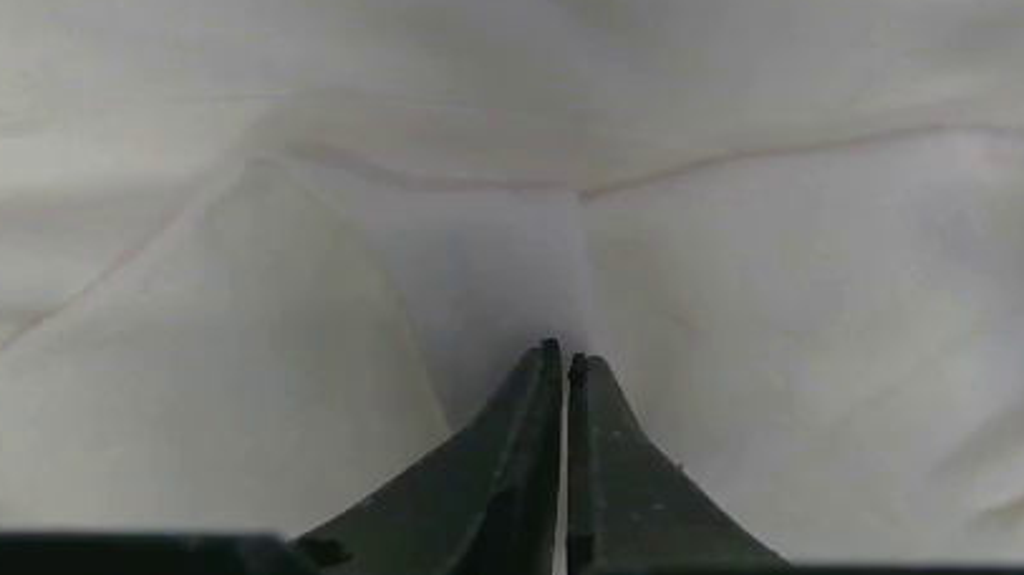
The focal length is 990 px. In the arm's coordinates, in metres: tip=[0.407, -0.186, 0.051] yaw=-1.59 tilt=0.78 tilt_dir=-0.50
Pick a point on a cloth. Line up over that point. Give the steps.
Cloth: at (296, 41)
Going straight down, the gripper lands at: (522, 338)
Gap right in the picture ≈ -0.033 m
Gap up in the picture ≈ 0.048 m
Picture right, in the arm's axes = (cos(yaw), sin(yaw)) = (cos(-1.59), sin(-1.59)) = (-0.019, -1.000)
Picture up, in the arm's axes = (-sin(yaw), cos(yaw)) = (1.000, -0.019)
Move = gap right × picture right + gap up × picture up = -0.033 × (-0.019, -1.000) + 0.048 × (1.000, -0.019) = (0.049, 0.032) m
New position = tip + move = (0.407, -0.186) + (0.049, 0.032) = (0.456, -0.154) m
Distance to move = √(0.049² + 0.032²) = 0.059 m
Lined up already (within 0.02 m)? 0.059 ≥ 0.02, so no
